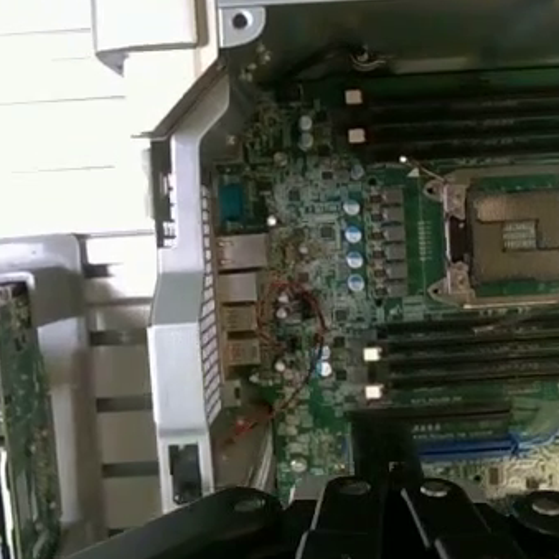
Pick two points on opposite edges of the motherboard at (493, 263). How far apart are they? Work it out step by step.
True size ≈ 23.9 cm
Edge pixels: (487, 73), (502, 500)
Apparent size = √((502 - 487)² + (500 - 73)²) = 427 px
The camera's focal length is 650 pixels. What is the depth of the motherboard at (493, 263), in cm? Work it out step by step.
Distance from the camera = focal length · true size / apparent size = 650 · 23.9 / 427 = 36.4 cm
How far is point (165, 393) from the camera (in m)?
0.21
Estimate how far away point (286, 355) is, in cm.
36.1
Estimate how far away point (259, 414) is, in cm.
34.1
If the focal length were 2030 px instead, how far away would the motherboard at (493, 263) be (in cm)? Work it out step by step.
Distance from the camera = focal length · true size / apparent size = 2030 · 23.9 / 427 = 113.6 cm
